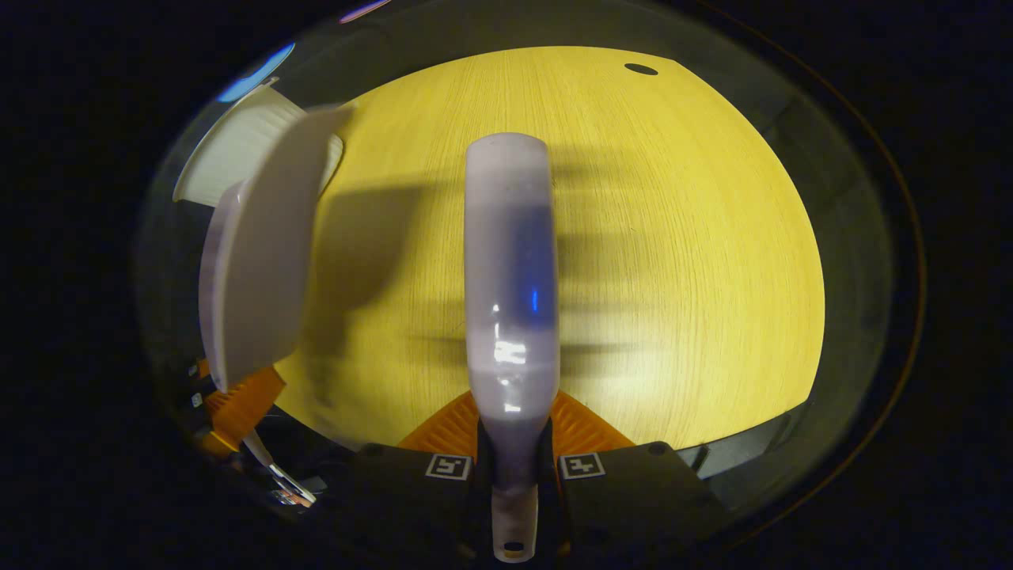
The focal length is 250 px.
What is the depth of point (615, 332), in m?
0.19
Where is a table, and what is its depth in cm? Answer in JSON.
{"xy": [673, 261], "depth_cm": 18.8}
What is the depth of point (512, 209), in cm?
10.0
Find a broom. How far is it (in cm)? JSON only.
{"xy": [510, 277], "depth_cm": 9.8}
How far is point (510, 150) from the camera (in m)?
0.10
